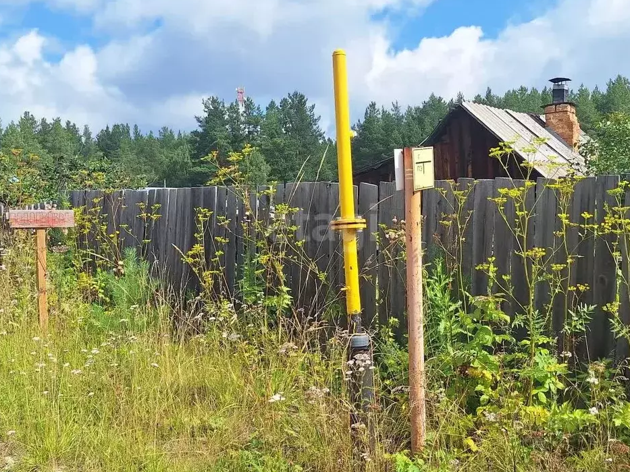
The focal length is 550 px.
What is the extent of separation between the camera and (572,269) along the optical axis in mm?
3527

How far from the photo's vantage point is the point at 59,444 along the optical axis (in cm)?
317

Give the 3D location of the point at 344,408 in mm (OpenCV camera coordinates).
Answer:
(155, 925, 2954)

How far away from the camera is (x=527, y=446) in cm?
279

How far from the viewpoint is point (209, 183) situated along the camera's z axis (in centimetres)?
494

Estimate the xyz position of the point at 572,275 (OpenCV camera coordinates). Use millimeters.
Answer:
(1666, 255, 3538)

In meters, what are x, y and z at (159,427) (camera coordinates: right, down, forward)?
(-0.94, 1.15, 3.34)

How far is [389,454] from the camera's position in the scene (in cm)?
284

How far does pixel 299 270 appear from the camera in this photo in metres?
4.67

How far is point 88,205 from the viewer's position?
257 inches

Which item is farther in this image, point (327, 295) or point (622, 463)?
point (327, 295)

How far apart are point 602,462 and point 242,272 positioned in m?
3.19

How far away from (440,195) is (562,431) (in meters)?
1.75

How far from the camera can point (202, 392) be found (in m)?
3.71

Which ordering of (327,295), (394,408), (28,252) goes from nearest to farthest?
(394,408) < (327,295) < (28,252)

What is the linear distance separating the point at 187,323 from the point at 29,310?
1.57 metres

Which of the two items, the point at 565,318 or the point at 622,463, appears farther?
the point at 565,318

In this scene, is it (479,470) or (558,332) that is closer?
(479,470)

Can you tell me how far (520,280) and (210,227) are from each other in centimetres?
297

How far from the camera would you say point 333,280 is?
14.6 feet

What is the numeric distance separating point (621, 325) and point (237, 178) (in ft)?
10.3

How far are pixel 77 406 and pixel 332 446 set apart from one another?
1.71m

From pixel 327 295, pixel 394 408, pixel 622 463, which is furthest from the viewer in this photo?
pixel 327 295
